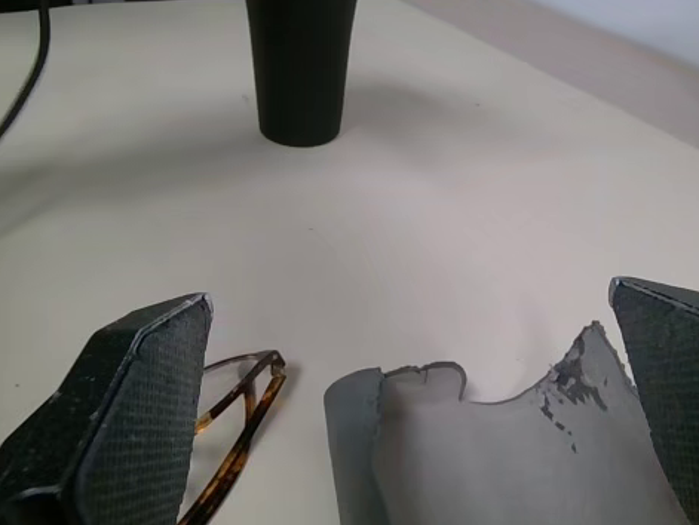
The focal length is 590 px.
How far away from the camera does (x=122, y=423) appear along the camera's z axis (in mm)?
65

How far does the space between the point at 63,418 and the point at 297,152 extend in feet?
1.191

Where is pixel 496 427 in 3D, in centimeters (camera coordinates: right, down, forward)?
(5.7, 6.4, 22.5)

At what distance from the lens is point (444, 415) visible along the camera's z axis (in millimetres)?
229

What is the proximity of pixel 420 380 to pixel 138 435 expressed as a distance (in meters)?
0.185

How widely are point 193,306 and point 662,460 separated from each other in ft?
0.246

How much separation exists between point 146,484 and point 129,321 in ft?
0.073

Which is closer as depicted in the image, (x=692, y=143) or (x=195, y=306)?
(x=195, y=306)

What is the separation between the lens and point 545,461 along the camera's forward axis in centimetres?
21.3

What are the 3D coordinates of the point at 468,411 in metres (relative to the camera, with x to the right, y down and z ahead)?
(0.047, 0.060, 0.231)

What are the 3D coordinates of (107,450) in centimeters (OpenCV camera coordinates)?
(-2.6, 2.0, 6.2)

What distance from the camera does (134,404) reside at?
0.068 m

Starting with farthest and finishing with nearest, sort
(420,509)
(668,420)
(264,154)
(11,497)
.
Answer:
1. (264,154)
2. (420,509)
3. (668,420)
4. (11,497)

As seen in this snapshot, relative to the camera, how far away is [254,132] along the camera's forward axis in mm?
434

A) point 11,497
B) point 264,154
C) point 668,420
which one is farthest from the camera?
point 264,154

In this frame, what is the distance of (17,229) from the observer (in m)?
0.316

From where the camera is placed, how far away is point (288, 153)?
0.412 metres

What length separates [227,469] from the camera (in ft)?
0.676

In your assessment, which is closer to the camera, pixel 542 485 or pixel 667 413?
pixel 667 413

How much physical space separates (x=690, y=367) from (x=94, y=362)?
0.253ft

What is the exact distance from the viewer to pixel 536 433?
0.224 metres

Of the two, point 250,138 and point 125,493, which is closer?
point 125,493
